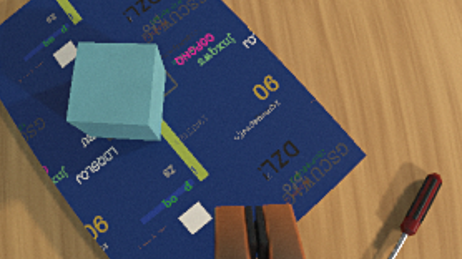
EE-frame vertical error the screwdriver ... 7 centimeters down
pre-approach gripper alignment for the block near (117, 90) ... 6 centimeters left, 1 centimeter up
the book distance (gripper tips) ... 12 centimeters
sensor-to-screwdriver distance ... 23 centimeters
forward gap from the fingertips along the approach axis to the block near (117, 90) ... 9 centimeters
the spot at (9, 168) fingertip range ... 19 centimeters
